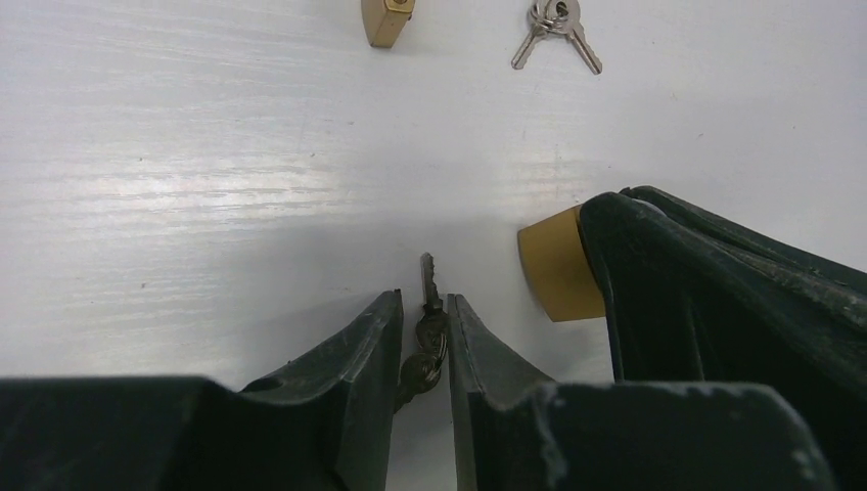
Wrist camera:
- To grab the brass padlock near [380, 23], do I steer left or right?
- Left.
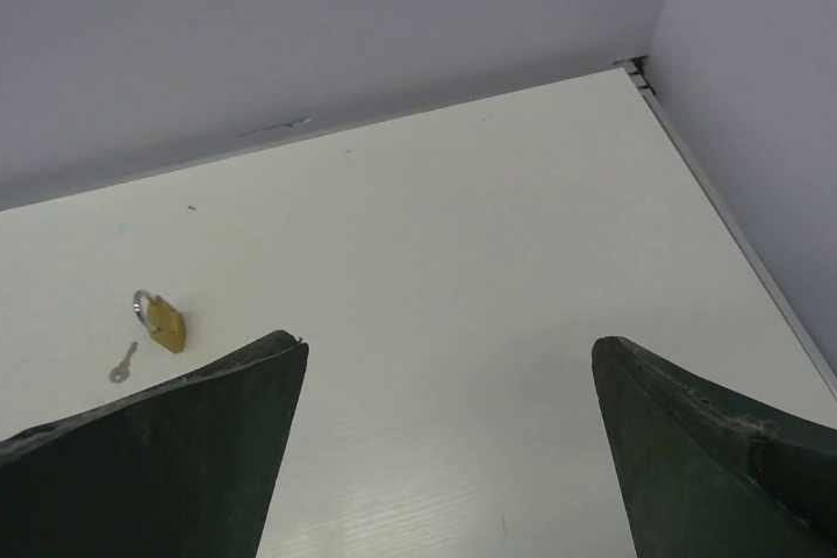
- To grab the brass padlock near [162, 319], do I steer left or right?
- Left.
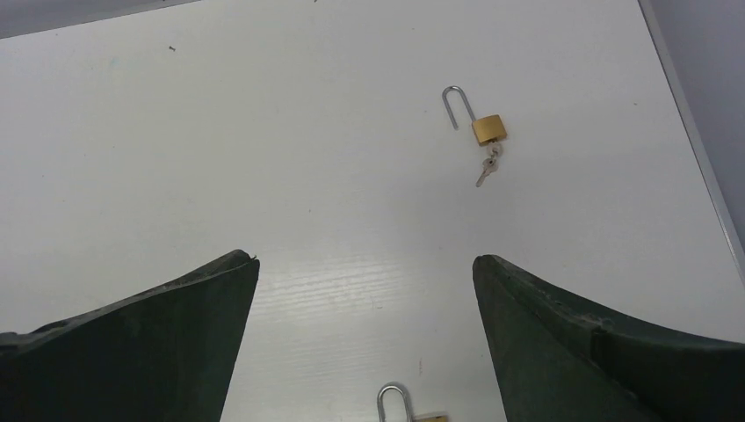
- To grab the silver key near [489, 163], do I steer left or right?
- Right.
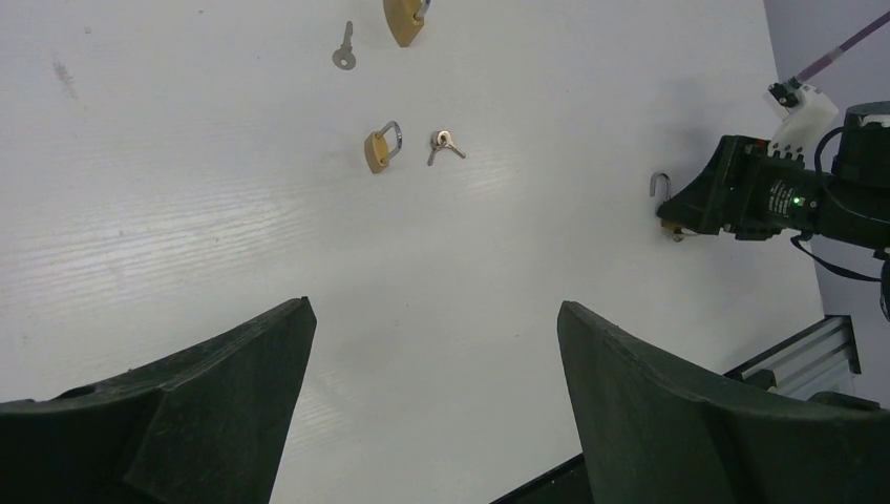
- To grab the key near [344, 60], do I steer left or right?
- Left.
